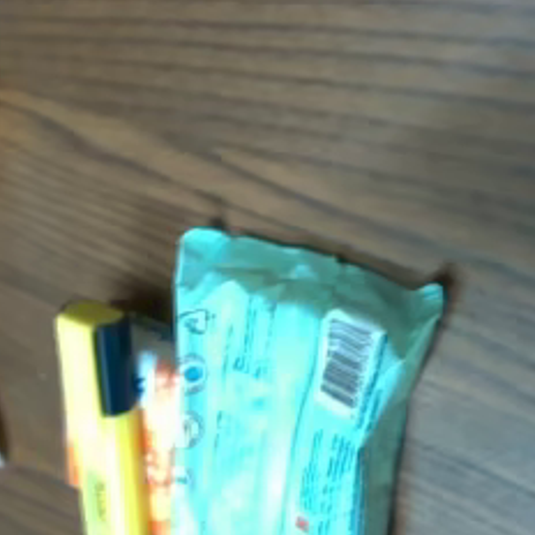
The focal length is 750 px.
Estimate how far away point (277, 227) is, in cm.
22.7
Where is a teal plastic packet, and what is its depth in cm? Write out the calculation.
Pixel: (300, 330)
Edges: (182, 418), (394, 463)
Size in pixels = sqrt((394 - 182)^2 + (463 - 418)^2) = 217 px
True size: about 6.6 cm
Distance = focal length * true size / size in pixels = 750 * 6.6 / 217 = 22.8 cm
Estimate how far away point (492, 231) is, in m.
0.19
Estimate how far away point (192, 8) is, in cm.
21.9
